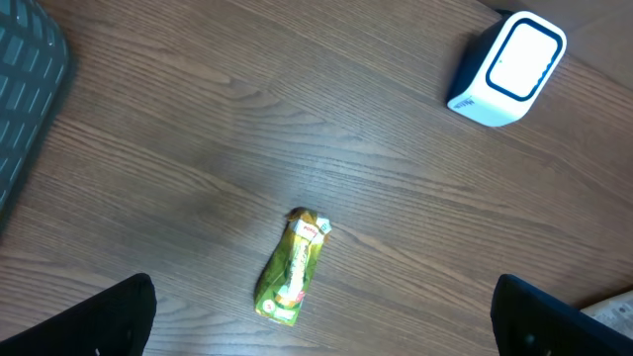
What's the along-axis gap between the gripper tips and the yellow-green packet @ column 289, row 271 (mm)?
221 mm.
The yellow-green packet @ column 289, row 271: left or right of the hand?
Hmm, left.
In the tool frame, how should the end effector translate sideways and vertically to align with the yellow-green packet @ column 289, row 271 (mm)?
Move 35 mm left and 192 mm down.
